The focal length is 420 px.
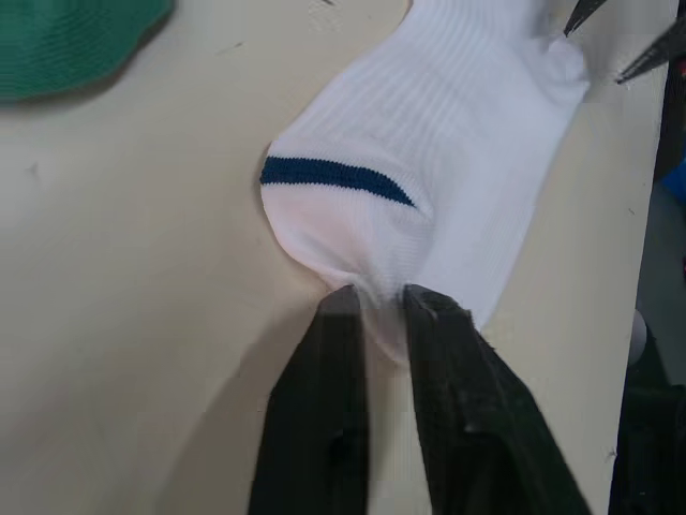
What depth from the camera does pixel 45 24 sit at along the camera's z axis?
0.09 meters

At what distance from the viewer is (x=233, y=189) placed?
0.360ft

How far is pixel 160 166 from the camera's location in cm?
10.5

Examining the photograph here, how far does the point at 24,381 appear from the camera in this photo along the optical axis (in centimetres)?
7.9

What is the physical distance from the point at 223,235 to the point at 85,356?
39mm

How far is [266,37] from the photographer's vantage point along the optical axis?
0.450 feet

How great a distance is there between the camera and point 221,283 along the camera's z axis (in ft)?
0.33

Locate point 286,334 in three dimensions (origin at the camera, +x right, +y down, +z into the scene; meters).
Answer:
(-0.013, 0.019, 0.101)

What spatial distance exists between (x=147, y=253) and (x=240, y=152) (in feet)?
0.12

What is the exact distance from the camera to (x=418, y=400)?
0.259 ft

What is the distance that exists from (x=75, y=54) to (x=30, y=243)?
4.4cm

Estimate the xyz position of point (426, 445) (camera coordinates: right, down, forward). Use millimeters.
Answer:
(15, 34, 75)

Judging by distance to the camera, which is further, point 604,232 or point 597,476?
point 604,232

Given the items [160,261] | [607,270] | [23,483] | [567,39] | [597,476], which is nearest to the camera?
[23,483]

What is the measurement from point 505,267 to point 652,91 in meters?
0.20

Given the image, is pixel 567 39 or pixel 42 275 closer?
pixel 42 275

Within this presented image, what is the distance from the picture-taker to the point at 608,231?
17.3 centimetres

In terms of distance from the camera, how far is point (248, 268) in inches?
4.05

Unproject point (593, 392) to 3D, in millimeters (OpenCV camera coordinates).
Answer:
(80, 44, 134)

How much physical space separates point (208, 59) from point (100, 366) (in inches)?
3.53

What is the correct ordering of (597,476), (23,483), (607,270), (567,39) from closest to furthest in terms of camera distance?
(23,483)
(597,476)
(607,270)
(567,39)

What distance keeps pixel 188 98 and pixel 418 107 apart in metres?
0.07

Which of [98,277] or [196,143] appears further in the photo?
[196,143]
